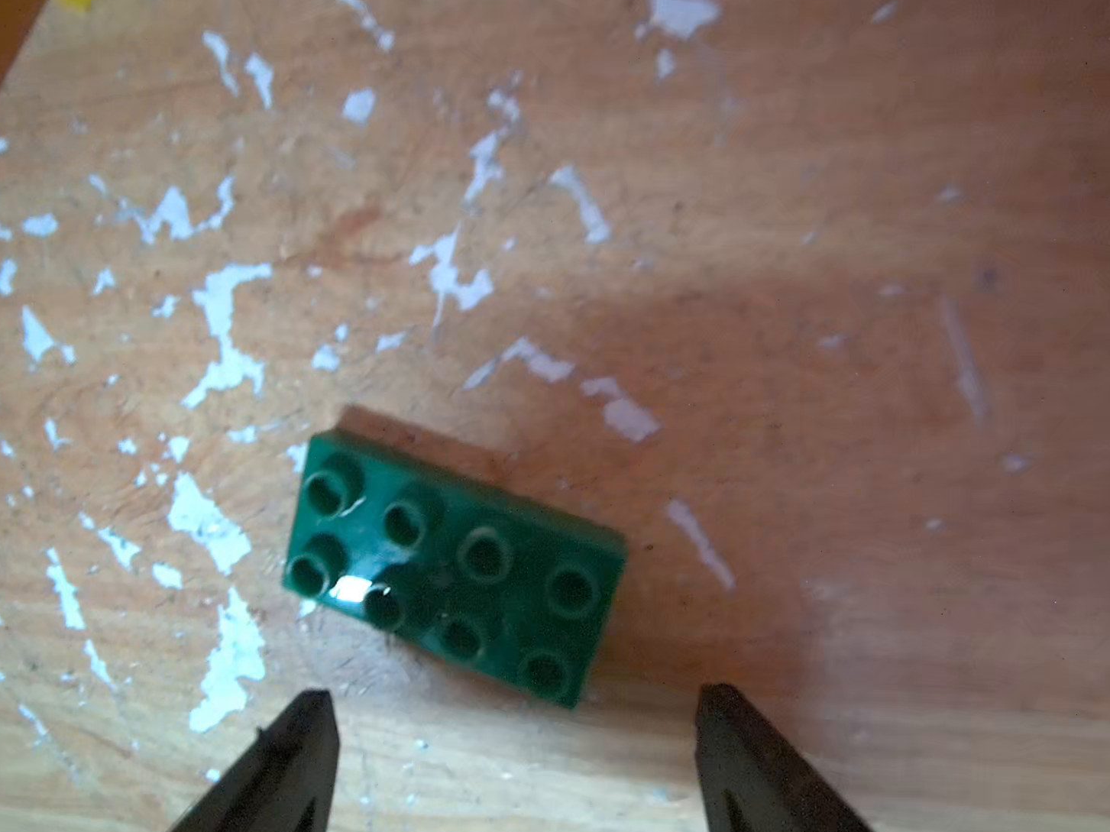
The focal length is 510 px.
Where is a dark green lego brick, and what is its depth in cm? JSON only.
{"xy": [467, 569], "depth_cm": 9.3}
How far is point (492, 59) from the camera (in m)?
0.09
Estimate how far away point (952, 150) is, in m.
0.08
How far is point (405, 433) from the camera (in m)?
0.11
